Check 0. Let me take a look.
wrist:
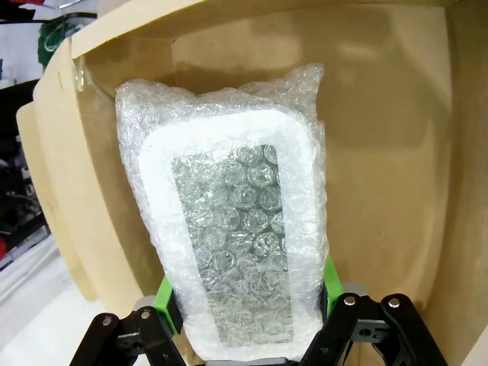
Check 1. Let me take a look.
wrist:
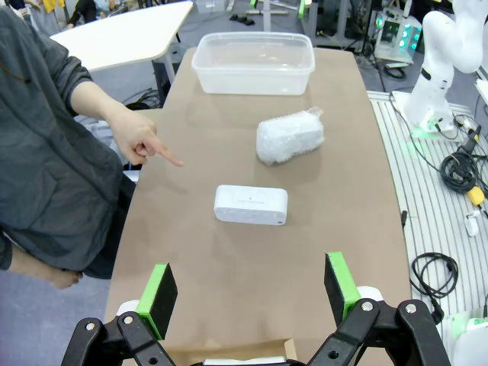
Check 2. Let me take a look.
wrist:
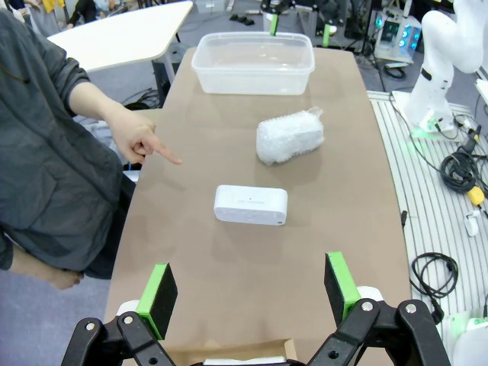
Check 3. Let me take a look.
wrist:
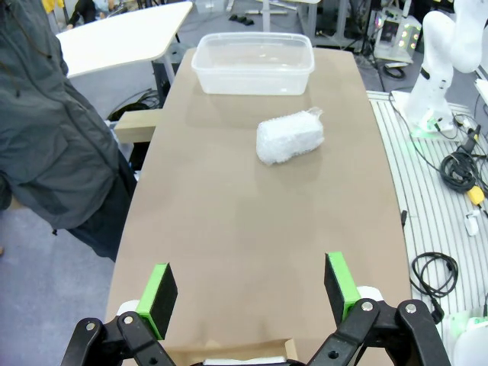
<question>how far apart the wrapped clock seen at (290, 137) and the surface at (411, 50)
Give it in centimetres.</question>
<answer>281</answer>
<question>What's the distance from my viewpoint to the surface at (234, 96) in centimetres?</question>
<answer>76</answer>
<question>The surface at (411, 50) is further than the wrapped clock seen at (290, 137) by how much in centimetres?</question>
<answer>178</answer>
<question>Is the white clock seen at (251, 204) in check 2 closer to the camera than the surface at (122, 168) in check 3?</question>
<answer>yes</answer>
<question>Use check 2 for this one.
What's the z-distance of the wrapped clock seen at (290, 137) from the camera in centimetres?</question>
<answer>57</answer>
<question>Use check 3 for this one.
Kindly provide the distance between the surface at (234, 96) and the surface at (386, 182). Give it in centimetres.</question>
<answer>47</answer>
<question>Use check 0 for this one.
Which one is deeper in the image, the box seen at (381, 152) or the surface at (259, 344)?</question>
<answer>box seen at (381, 152)</answer>
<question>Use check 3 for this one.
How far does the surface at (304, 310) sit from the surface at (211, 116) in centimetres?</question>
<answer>52</answer>
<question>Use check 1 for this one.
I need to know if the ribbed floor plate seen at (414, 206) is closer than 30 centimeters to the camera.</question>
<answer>no</answer>
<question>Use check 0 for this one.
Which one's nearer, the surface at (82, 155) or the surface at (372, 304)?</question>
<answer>surface at (372, 304)</answer>
